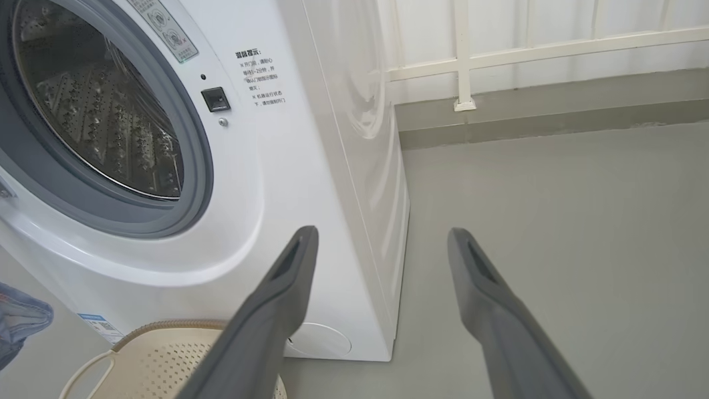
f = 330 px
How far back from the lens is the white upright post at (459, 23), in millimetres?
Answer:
about 921 mm
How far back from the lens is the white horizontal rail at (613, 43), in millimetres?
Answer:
about 885 mm
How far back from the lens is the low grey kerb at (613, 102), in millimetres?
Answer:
about 910 mm
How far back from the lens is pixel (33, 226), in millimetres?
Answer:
about 480 mm
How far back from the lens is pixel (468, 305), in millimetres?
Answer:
about 87 mm
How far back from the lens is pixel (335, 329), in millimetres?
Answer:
about 475 mm
